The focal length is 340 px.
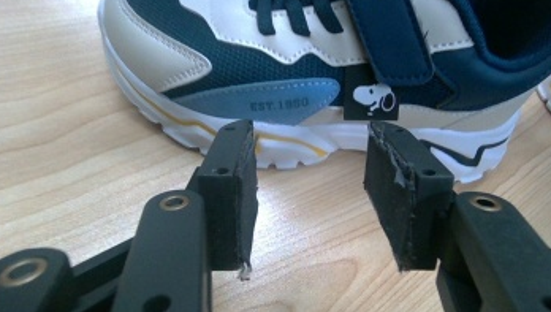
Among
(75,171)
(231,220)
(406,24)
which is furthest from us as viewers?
(75,171)

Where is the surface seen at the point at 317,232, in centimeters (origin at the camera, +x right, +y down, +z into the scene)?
(2.0, 3.5, 16.0)

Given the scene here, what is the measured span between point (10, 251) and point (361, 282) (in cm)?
13.8

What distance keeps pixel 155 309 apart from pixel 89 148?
124 millimetres

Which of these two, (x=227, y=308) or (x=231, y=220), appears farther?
(x=227, y=308)

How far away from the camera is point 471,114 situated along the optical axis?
0.15 m

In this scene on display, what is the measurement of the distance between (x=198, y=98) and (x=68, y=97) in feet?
0.23

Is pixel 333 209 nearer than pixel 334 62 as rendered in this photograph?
No

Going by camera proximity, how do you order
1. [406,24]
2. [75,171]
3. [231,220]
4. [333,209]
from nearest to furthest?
[231,220]
[406,24]
[75,171]
[333,209]

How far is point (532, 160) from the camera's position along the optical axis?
0.23 meters

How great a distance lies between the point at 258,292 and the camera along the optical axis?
13.9 cm

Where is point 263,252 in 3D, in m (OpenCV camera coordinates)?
(-0.005, 0.042, 0.149)

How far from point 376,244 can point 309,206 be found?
37 mm

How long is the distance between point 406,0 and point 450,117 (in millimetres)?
60

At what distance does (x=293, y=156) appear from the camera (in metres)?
0.17

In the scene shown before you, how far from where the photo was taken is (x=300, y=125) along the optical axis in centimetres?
15.7

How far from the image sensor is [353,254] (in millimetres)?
158

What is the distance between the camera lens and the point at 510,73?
0.442 feet

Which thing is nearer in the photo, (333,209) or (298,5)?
(298,5)

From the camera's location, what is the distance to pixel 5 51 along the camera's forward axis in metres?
0.17

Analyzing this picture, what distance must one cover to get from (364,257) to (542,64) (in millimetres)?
111

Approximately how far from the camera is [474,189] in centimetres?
19.8

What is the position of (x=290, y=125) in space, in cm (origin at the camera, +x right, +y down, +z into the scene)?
(0.7, -1.4, 15.6)
